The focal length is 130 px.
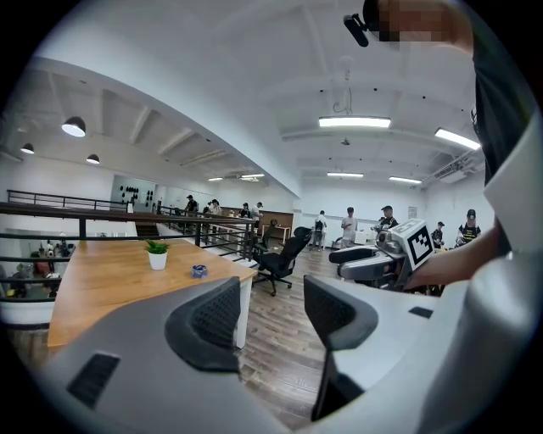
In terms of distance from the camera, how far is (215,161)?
5468 mm

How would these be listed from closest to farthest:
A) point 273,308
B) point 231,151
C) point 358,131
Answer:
point 273,308 < point 231,151 < point 358,131

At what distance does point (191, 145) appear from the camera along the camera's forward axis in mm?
4206

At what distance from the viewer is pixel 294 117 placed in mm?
2643

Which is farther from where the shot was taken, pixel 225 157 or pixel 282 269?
pixel 225 157

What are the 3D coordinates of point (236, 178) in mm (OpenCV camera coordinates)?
(-1739, -1811, 5986)

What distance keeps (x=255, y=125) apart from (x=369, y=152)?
3488mm

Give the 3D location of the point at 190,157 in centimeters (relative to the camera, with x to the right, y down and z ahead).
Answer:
(-390.3, -279.8, 522.1)

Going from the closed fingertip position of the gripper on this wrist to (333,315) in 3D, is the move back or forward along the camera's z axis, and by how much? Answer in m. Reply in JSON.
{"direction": "back", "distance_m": 0.052}

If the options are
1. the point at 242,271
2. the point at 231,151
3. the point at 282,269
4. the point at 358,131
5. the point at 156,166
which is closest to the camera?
the point at 242,271

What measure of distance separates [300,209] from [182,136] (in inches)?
215.88

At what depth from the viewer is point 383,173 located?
4.034 metres

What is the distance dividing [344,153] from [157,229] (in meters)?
8.210

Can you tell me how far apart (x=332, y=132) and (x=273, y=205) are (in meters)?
3.915

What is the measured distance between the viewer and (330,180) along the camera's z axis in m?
5.177

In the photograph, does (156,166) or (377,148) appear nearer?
(377,148)

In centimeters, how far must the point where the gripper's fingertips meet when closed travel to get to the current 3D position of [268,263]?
179.6

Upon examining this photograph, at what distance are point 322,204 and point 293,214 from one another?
134.6 cm

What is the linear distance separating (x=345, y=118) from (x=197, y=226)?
275.3 centimetres

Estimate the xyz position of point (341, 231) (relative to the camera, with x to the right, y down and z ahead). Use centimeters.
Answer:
(290.9, 69.0, 494.9)

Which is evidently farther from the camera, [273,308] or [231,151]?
[231,151]

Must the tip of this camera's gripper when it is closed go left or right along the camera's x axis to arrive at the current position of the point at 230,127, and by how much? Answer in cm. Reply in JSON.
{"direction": "left", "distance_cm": 66.5}

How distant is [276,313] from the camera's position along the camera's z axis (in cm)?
129.5

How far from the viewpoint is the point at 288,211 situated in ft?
18.884

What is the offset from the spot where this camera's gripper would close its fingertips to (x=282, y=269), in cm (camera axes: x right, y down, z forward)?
(14.6, 70.1, 159.6)

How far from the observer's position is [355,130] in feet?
8.199

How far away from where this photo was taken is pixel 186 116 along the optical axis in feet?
3.607
